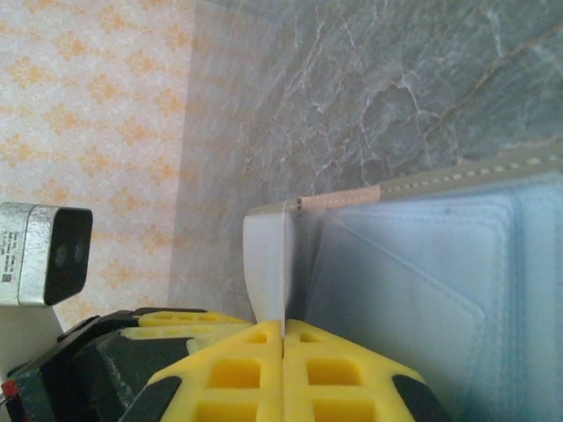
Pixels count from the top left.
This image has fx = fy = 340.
What is the distance between point column 461, row 236 and point column 537, row 396, measured point to point?
A. 1.2 inches B. 0.6 inches C. 2.4 inches
A.
What is the distance between point column 224, row 290 and point column 211, row 171, measured point to point?
A. 3.9 inches B. 2.8 inches C. 5.5 inches
C.
What is the distance between point column 52, row 72 and point column 320, row 55, measured point to point?
A. 38.9 inches B. 26.9 inches
B.
please estimate depth for point column 52, row 72
A. 47.8 inches B. 24.8 inches
B.
Tell me whether point column 320, row 55 is closer to the camera than point column 461, row 236.
A. Yes B. No
B.
